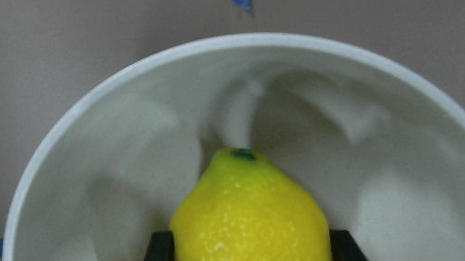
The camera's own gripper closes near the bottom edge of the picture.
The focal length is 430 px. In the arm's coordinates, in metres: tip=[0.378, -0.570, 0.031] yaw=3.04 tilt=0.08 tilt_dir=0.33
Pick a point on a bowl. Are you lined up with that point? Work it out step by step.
Bowl: at (403, 172)
Going straight down, the gripper lands at: (249, 253)
Gap right in the image: about 0.058 m
Gap up in the image: about 0.029 m
Image right, in the arm's axes = (cos(yaw), sin(yaw)) = (cos(3.04), sin(3.04)) = (-0.995, 0.101)
Image up, in the arm's axes = (-sin(yaw), cos(yaw)) = (-0.101, -0.995)
Move = gap right * image right + gap up * image up = 0.058 * (-0.995, 0.101) + 0.029 * (-0.101, -0.995) = (-0.061, -0.023) m
New position = tip + move = (0.378, -0.570) + (-0.061, -0.023) = (0.317, -0.593) m
Length of the move = sqrt((-0.061)^2 + (-0.023)^2) = 0.065 m
Lined up (within 0.02 m)? 0.065 >= 0.02, so no
